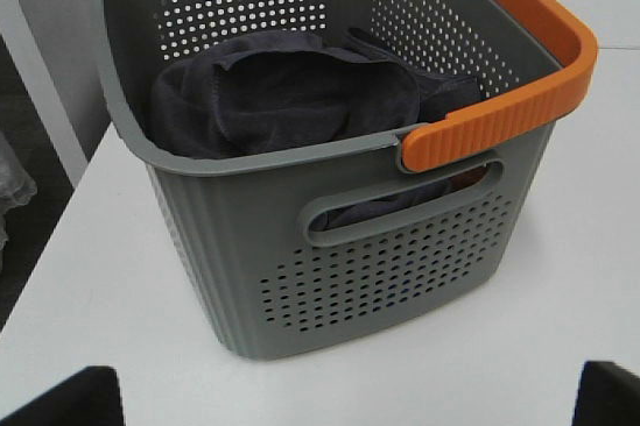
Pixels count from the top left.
remaining TCP advance to the grey perforated basket at [363, 268] (m): 0.222
end effector centering move for the dark charcoal-purple towel at [283, 96] (m): left 0.045 and up 0.029
axial distance tip to the dark charcoal-purple towel at [283, 96] (m): 0.356
